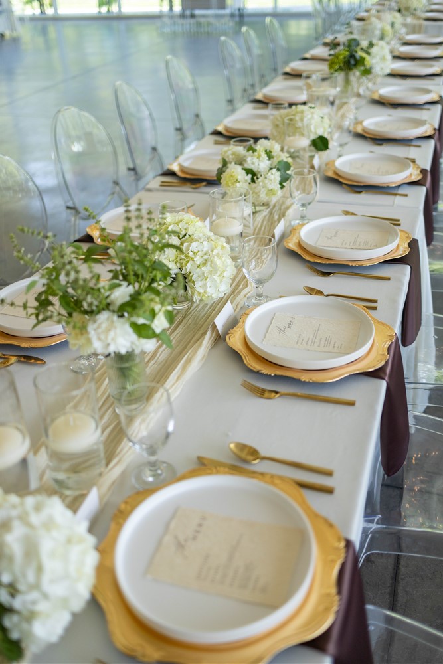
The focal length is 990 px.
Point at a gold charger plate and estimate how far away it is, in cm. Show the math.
Pixel: (315, 374)
Endpoints: (234, 349), (388, 354)
Span in the image = √((388 - 234)² + (354 - 349)²) = 154 px
Physical span ≈ 27.5 cm
Depth = focal length × physical span / span in the image = 990 × 27.5 / 154 = 176.8 cm
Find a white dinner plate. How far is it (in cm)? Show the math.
Pixel: (198, 604)
Endpoints: (122, 592), (307, 522)
Span in the image = √((307 - 122)² + (592 - 522)²) = 198 px
Physical span ≈ 27.4 cm
Depth = focal length × physical span / span in the image = 990 × 27.4 / 198 = 137.0 cm
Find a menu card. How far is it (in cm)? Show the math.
Pixel: (228, 556)
Endpoints: (159, 547), (294, 566)
Span in the image = √((294 - 159)² + (566 - 547)²) = 136 px
Physical span ≈ 19.1 cm
Depth = focal length × physical span / span in the image = 990 × 19.1 / 136 = 139.0 cm
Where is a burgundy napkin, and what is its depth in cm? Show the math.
Pixel: (392, 412)
Endpoints: (394, 474), (395, 336)
Span in the image = √((395 - 394)² + (474 - 336)²) = 138 px
Physical span ≈ 26.1 cm
Depth = focal length × physical span / span in the image = 990 × 26.1 / 138 = 187.2 cm
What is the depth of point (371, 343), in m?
1.777
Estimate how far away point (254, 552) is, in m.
1.381
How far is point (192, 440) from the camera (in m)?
1.619
